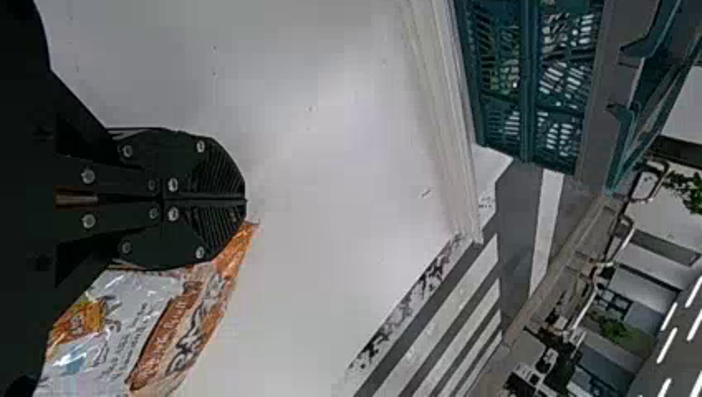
Point (474, 293) — depth? Round it.
Answer: About 3.5 meters
what is distance of point (469, 95) to the camera
Round it.
Answer: About 0.4 meters
Find the distance between point (591, 336) and point (524, 215). Round it.
Answer: About 11.7 meters
Looking at this photo, is point (265, 321) or point (591, 336) farther from where the picture was taken?
Answer: Point (591, 336)
How far back from the lens is point (519, 318)? Round it.
Answer: About 5.8 meters
Camera-wise, point (487, 204) or point (524, 215), which is closer?
Answer: Point (487, 204)
